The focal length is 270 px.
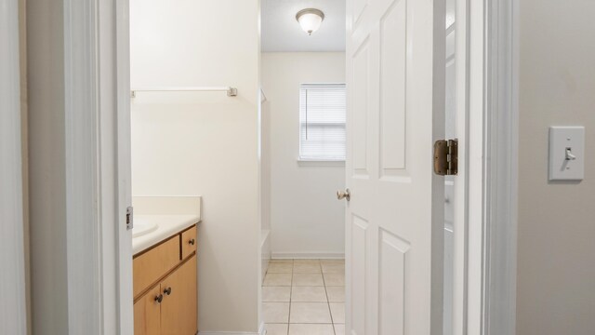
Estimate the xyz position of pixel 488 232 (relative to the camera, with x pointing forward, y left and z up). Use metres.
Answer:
(0.52, -0.37, -0.12)

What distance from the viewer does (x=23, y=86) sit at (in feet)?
1.79

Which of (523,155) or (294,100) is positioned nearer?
(523,155)

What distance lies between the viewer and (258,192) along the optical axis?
171cm

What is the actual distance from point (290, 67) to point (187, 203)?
87.4 inches

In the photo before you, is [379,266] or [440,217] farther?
[379,266]

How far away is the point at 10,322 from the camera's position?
19.9 inches

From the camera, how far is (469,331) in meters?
0.56

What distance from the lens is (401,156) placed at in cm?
85

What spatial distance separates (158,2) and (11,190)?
5.23ft

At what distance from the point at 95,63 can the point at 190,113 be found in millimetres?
1167

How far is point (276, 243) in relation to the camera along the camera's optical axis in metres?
3.28

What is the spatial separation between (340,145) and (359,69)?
2.12 meters

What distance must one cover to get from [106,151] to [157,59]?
1369 millimetres

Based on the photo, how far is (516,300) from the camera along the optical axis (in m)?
0.54

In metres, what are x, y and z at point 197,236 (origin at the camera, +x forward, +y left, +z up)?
(1.67, 0.62, -0.43)

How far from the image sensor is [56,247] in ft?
1.82

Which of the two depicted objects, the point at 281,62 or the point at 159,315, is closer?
the point at 159,315

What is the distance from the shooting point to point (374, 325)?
1.05 meters

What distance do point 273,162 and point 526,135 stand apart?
2841 millimetres

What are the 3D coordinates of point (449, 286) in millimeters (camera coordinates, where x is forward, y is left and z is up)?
(720, -404, -315)

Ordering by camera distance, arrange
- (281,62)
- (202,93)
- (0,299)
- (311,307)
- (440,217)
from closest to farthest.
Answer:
(0,299) < (440,217) < (202,93) < (311,307) < (281,62)

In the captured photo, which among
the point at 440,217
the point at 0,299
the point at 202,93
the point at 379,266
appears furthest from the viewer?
the point at 202,93
